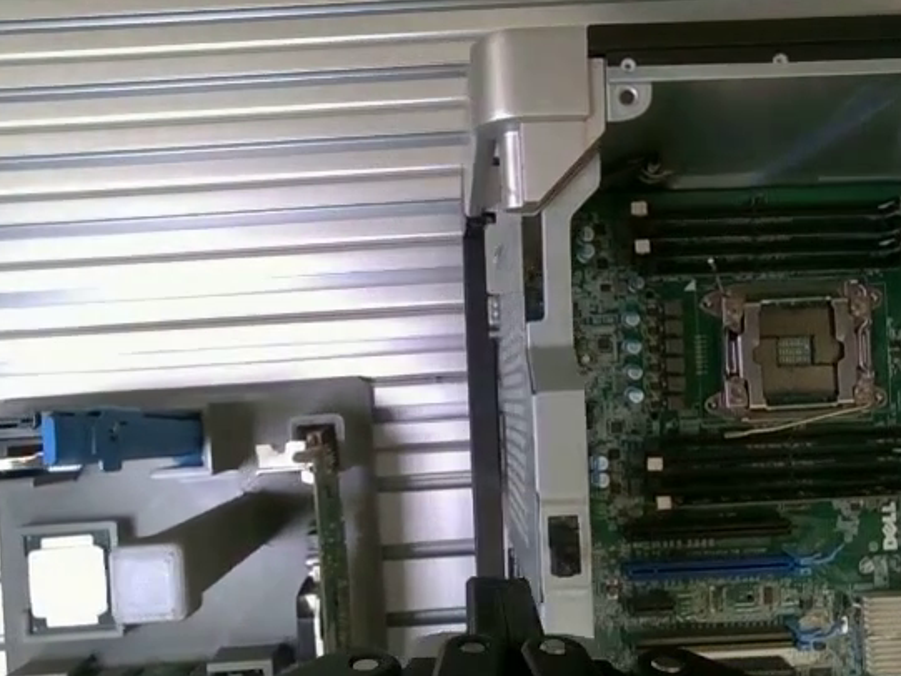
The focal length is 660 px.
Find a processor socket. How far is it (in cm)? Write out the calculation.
Pixel: (796, 355)
Edges: (723, 352), (871, 347)
Apparent span = √((871 − 723)² + (352 − 347)²) = 148 px
Real span ≈ 8.2 cm
Depth = focal length × real span / apparent span = 660 × 8.2 / 148 = 36.6 cm
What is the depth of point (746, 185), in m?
0.36
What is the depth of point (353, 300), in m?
0.38
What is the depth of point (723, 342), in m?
0.36
